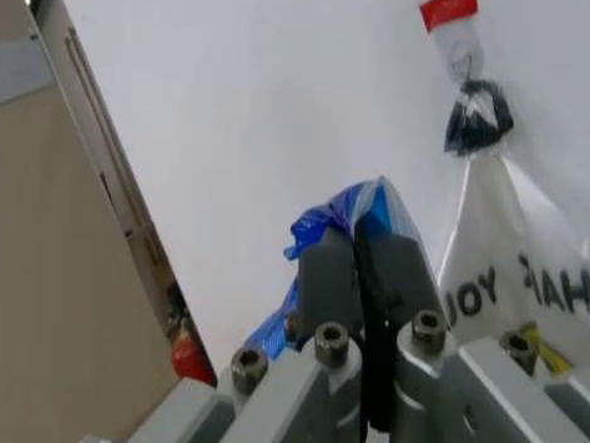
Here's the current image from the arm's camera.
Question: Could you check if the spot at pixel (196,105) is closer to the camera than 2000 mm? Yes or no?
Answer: Yes.

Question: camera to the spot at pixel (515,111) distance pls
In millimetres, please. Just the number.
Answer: 421

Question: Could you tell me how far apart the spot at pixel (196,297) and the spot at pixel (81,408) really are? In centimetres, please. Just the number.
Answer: 146.5

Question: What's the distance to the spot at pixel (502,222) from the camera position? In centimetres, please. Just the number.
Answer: 45.9

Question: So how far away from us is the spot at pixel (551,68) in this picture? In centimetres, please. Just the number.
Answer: 39.0

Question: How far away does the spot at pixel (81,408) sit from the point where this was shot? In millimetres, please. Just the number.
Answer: 2046

